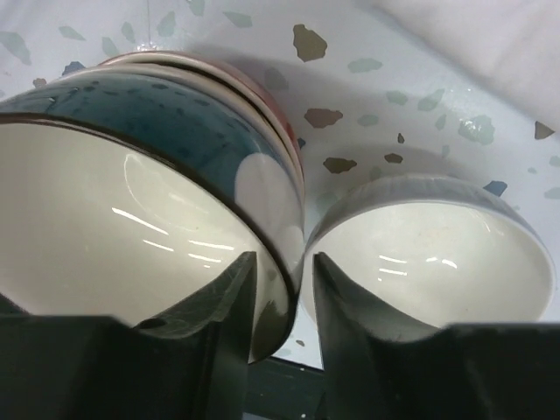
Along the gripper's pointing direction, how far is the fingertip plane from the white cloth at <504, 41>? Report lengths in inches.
around 2in
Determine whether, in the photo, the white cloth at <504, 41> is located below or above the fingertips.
above
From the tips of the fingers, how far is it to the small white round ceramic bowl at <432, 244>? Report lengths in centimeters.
around 13cm
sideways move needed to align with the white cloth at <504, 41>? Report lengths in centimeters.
9cm to the right
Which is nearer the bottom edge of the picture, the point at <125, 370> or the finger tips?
the point at <125, 370>
